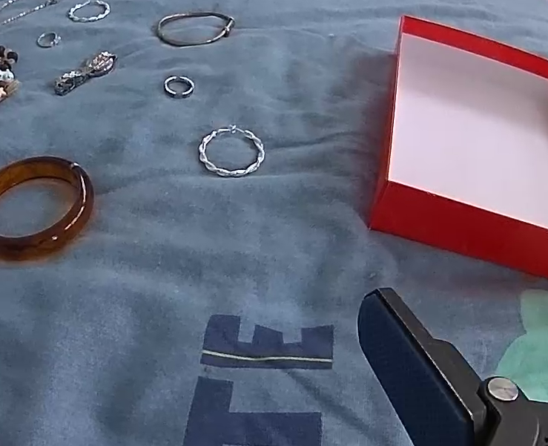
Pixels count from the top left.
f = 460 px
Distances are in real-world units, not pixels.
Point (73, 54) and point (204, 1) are 147mm apart.
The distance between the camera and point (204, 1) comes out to 408mm.
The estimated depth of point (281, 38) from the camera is 366mm.
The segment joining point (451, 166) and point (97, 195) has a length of 228mm.
